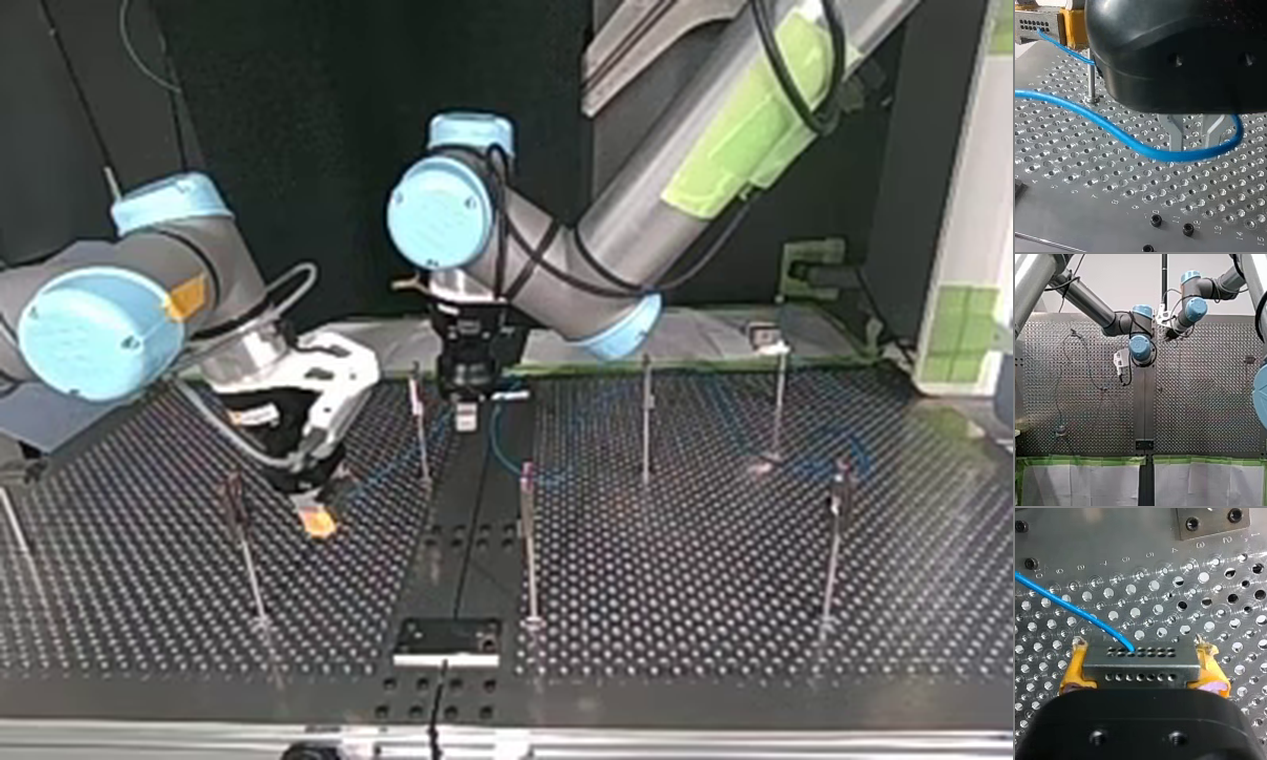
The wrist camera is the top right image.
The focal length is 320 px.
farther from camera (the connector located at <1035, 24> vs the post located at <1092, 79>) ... post
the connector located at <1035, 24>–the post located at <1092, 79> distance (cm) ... 14.0
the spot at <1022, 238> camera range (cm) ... 27.3
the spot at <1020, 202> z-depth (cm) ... 29.9
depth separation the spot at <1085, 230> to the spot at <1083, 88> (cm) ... 16.3
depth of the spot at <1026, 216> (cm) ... 28.8
